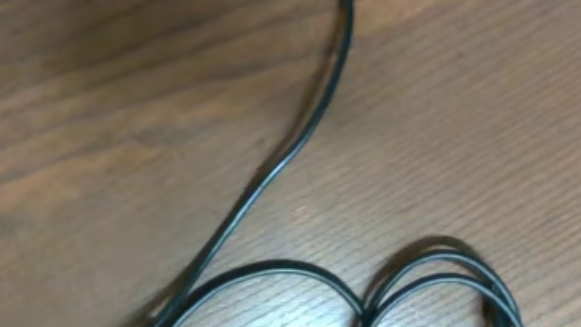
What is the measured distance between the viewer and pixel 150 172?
0.233 meters

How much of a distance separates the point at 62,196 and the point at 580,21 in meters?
0.259

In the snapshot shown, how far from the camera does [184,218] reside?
234 millimetres

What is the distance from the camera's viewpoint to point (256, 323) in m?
0.236

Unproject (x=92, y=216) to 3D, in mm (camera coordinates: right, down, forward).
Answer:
(-89, 24, 230)

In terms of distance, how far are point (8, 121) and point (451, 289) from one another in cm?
21.8

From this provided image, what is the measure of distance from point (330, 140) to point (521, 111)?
95 mm

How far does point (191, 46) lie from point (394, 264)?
0.138 meters

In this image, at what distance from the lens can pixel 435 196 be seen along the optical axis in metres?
0.246

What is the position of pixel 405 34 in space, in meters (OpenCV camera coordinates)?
(0.054, -0.061, 0.246)

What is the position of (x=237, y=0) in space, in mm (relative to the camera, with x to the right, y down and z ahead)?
(-24, -74, 239)

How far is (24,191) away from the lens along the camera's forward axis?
0.227 meters

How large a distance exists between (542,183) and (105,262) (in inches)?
8.29

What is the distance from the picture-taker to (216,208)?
0.235 metres

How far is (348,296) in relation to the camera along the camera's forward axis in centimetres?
23.8

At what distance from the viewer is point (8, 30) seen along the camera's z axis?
0.750 ft

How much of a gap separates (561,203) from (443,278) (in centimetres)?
7.3

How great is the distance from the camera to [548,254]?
0.250 meters
